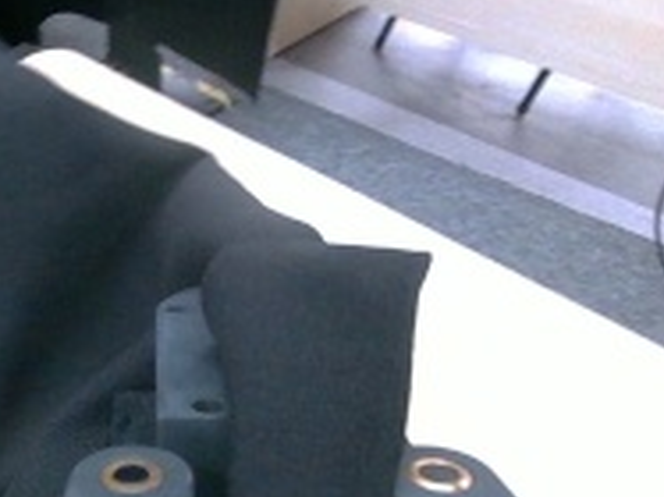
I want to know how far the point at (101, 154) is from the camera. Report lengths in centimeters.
approx. 13.6cm
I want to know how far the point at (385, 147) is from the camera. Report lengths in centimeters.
approx. 169.1cm
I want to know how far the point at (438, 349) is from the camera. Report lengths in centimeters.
approx. 40.7cm
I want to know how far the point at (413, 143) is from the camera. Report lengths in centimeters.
approx. 171.2cm
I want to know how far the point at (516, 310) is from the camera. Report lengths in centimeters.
approx. 43.6cm
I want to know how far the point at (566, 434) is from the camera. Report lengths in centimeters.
approx. 37.6cm
